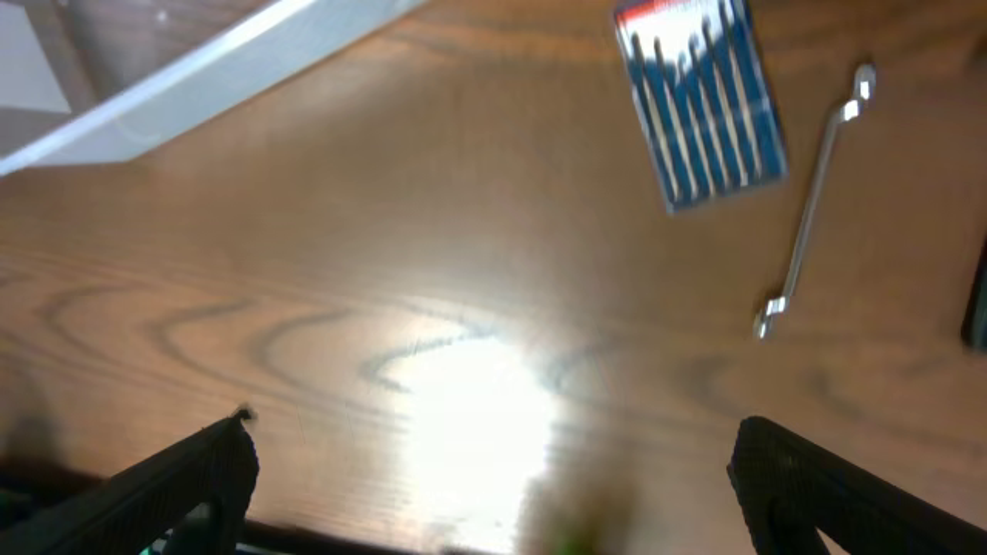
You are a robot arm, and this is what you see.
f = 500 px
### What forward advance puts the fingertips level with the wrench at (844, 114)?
23.6cm in the pointing direction.

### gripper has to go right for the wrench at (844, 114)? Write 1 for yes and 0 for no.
1

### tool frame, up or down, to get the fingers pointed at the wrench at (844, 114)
Shift up.

